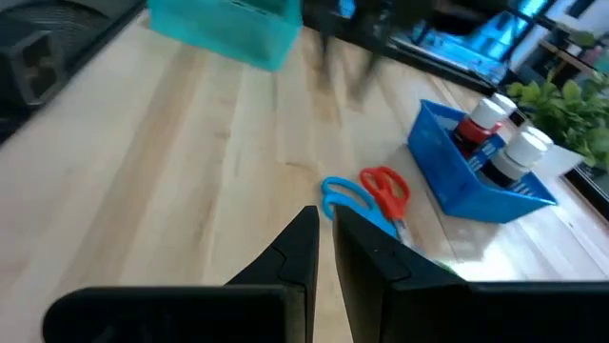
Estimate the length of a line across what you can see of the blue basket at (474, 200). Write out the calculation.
Actual span ≈ 15.6 cm
Edge pixels: (418, 115), (513, 219)
Apparent span = √((513 − 418)² + (219 − 115)²) = 141 px
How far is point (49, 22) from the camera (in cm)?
85.8
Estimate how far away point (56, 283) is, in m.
0.160
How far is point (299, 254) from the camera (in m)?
0.072
